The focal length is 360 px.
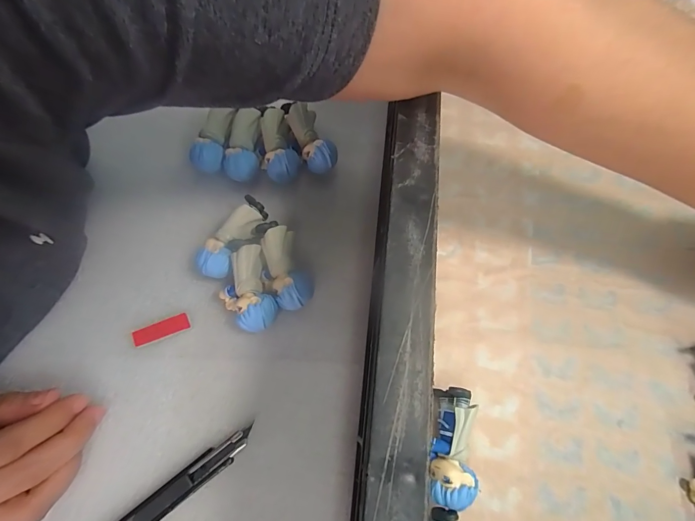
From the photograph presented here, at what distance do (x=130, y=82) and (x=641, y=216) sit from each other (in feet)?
1.18

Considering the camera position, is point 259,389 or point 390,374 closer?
point 390,374

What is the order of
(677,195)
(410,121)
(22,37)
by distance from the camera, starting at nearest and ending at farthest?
(22,37)
(410,121)
(677,195)

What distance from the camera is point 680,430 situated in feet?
0.77

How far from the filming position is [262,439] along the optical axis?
23.0 cm

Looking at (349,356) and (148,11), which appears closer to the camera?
(148,11)

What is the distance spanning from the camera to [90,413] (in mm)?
224

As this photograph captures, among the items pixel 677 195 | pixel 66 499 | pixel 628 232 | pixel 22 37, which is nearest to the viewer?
pixel 22 37

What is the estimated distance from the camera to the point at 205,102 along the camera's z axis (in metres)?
0.17

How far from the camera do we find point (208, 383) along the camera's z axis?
0.802 ft

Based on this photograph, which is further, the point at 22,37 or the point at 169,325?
the point at 169,325

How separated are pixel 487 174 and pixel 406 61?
7.28 inches

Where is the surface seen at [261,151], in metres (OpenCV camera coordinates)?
(-0.069, -0.088, 0.291)

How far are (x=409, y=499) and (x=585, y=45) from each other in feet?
0.54

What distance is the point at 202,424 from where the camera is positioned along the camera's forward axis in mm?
233

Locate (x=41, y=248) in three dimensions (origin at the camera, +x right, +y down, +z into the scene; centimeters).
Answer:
(-18.0, -0.7, 21.2)

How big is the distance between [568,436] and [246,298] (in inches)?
8.92

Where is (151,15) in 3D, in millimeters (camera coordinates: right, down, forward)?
(-58, -72, 107)

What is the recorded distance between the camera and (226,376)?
246 mm

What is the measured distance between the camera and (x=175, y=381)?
0.802 ft

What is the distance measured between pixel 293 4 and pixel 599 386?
282 millimetres

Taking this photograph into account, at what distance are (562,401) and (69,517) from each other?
1.033 feet

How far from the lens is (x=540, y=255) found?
277mm
